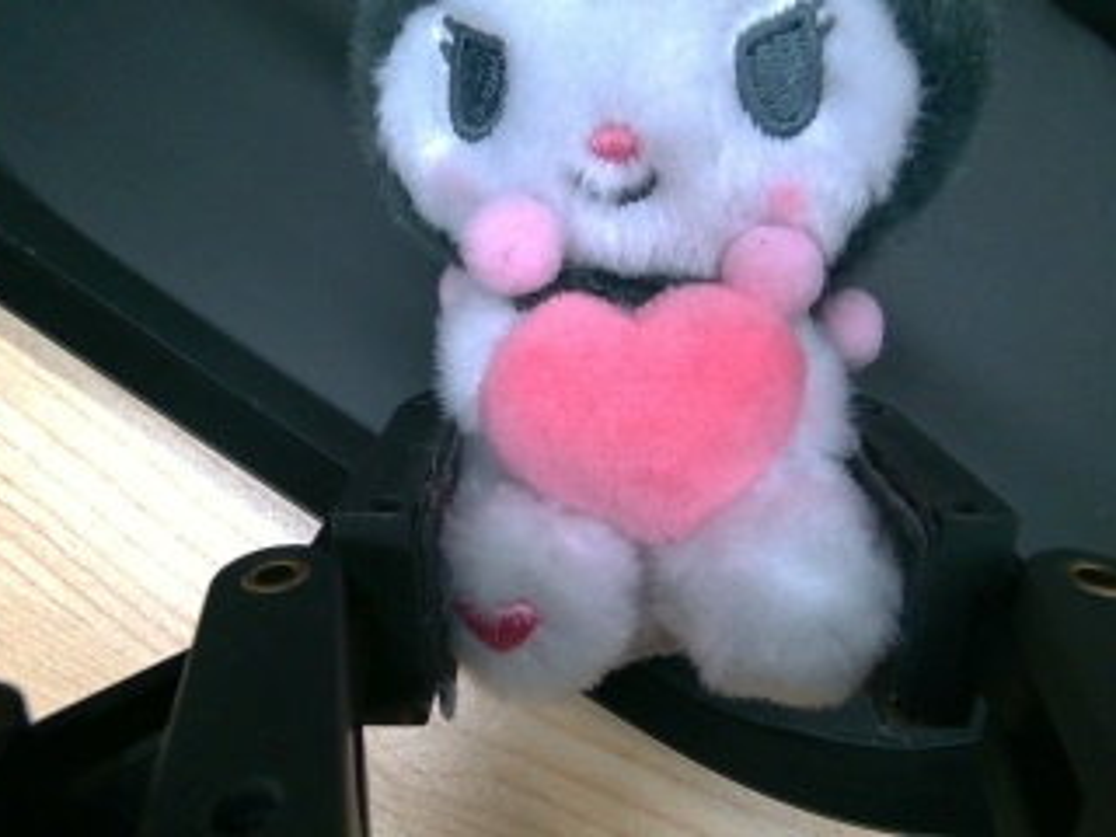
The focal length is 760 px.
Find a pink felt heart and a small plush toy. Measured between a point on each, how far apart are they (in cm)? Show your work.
Pink felt heart: at (643, 402), depth ≈ 6.0 cm
Small plush toy: at (653, 155), depth ≈ 6.3 cm
Gap in the image plane ≈ 2.1 cm
Depth gap = 6.3 - 6.0 = 0.3 cm
Total distance = sqrt(gap in the image plane^2 + depth gap^2) = sqrt(2.1^2 + 0.3^2) = 2.1 cm
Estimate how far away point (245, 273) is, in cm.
14.0
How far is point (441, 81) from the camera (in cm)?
6.7
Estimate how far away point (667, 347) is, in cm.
6.1
